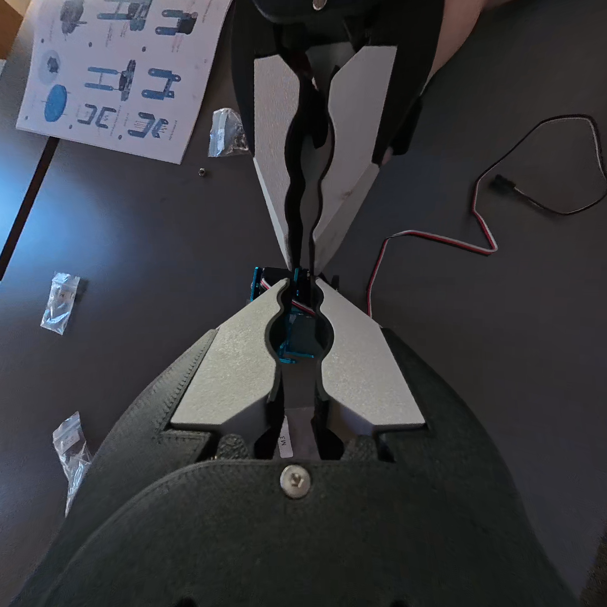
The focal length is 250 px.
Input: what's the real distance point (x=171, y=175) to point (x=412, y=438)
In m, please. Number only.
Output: 0.303
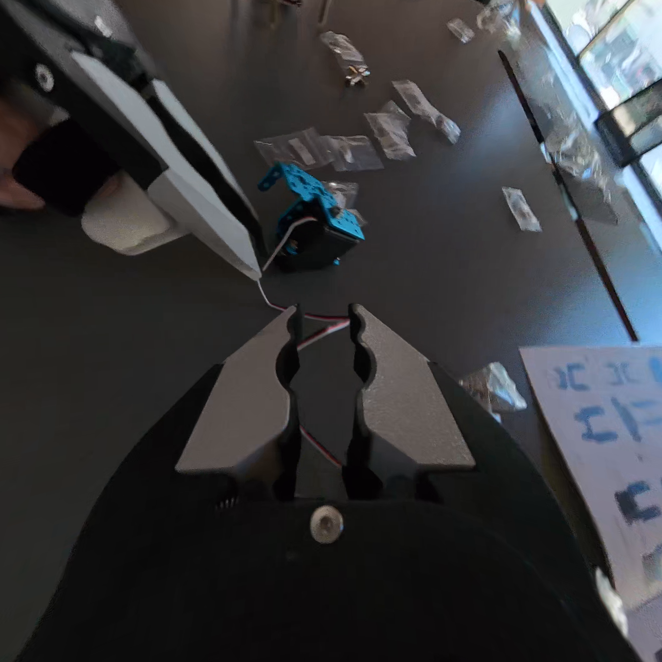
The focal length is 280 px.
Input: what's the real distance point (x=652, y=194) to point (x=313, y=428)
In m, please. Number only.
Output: 3.938
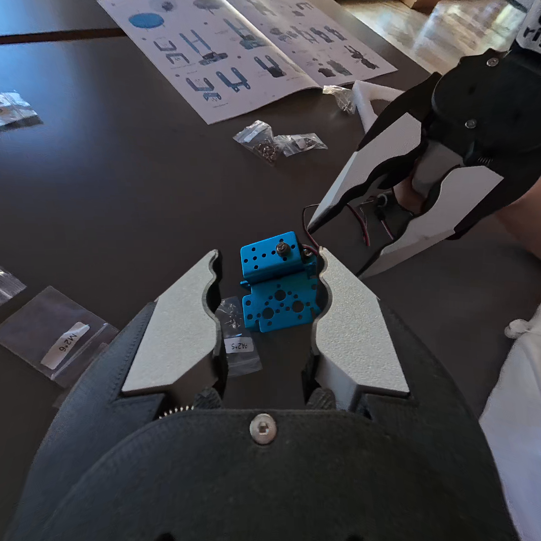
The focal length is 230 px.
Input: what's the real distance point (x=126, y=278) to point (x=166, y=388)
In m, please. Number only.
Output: 0.143
